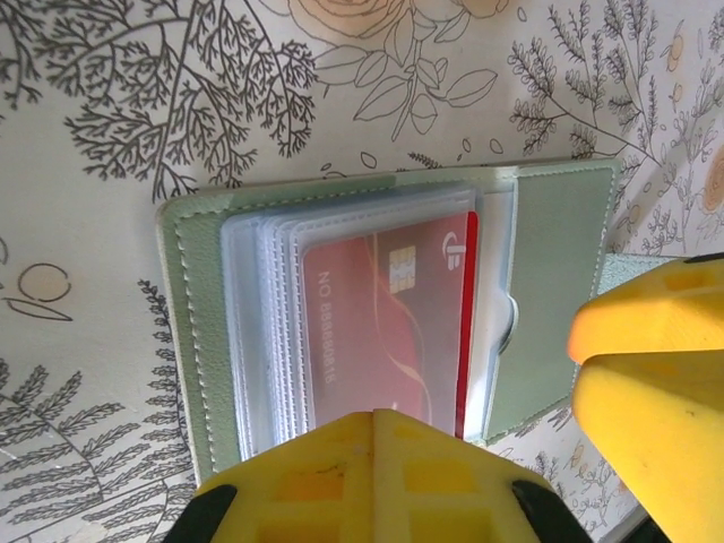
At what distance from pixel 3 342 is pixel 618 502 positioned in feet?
1.228

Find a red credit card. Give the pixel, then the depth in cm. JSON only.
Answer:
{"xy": [385, 317], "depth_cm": 11.0}

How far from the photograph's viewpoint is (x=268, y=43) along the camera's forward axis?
8.8 cm

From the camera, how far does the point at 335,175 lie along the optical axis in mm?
105

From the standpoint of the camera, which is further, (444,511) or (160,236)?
(160,236)

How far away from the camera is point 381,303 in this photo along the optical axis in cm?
10.8

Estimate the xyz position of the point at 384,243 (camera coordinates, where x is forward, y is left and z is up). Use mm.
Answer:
(105, -4, 7)

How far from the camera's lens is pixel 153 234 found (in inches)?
3.37

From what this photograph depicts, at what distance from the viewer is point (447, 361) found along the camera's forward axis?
0.133m

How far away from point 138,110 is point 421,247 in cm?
6.9

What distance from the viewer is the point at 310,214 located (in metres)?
0.096

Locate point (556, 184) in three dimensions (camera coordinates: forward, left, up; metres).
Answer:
(0.152, -0.066, 0.030)

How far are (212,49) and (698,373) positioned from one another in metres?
0.106

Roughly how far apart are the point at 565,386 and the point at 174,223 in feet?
0.604

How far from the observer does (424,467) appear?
72 mm

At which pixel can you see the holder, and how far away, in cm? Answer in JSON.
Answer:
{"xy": [560, 260], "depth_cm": 16.7}

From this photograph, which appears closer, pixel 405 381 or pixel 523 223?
pixel 405 381

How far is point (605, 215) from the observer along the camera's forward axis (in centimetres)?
18.0

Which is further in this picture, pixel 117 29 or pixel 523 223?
pixel 523 223
